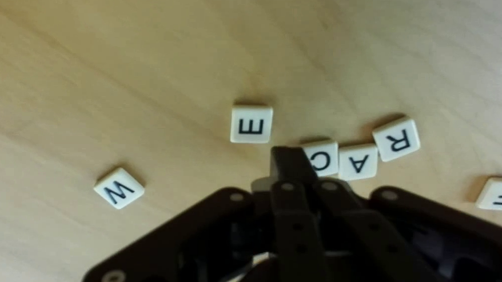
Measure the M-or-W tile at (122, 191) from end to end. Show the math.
Actual span ≈ 1.9 cm
Opposite edges: (105, 176), (133, 201)
Span in the image = √((133 − 105)² + (201 − 176)²) = 38 px
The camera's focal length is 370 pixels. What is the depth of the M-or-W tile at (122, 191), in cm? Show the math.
Distance = focal length × actual span / span in the image = 370 × 1.9 / 38 = 18.5 cm
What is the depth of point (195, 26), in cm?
15.0
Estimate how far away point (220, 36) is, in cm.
15.2
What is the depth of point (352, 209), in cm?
11.4
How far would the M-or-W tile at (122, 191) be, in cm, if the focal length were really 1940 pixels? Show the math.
Distance = focal length × actual span / span in the image = 1940 × 1.9 / 38 = 97.0 cm
